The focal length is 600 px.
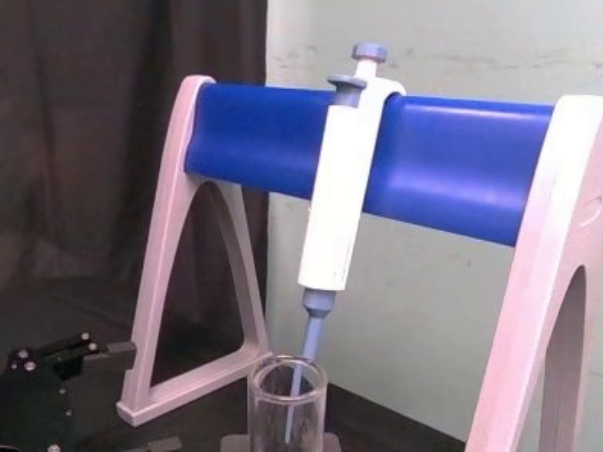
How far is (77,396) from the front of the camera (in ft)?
1.67

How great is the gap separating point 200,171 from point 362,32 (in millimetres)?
426

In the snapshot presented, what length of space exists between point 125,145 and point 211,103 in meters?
0.38

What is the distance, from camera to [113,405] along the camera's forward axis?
502 millimetres

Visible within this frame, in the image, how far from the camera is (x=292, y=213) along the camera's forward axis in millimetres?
907

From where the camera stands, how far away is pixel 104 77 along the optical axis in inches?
29.19

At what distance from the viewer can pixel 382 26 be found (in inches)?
30.49

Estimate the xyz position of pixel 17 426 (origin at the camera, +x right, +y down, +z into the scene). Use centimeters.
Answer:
(-14.5, 10.3, 28.7)

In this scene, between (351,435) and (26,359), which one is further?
(351,435)

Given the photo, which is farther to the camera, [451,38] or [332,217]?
[451,38]

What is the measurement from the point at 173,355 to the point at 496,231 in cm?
39.4

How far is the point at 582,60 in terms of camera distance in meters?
0.66

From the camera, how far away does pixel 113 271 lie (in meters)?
0.83

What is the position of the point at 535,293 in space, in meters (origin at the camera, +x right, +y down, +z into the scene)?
(0.107, 0.032, 0.288)

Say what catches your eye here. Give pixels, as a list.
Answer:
- test tube [284, 451]

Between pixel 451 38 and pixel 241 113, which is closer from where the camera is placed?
pixel 241 113

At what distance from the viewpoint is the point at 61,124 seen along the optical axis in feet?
2.39

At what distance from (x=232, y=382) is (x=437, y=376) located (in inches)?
15.08
